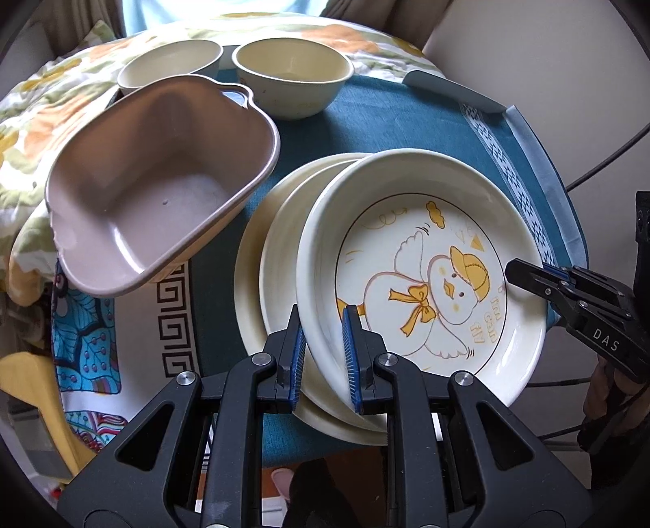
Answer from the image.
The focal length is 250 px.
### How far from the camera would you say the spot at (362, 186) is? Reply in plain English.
The spot at (362, 186) lies at roughly 142 mm from the camera.

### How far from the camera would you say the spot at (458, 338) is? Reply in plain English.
The spot at (458, 338) lies at roughly 131 mm from the camera.

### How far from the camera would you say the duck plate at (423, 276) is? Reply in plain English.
The duck plate at (423, 276) lies at roughly 143 mm from the camera.

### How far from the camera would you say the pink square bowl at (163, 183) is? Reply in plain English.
The pink square bowl at (163, 183) lies at roughly 173 mm from the camera.

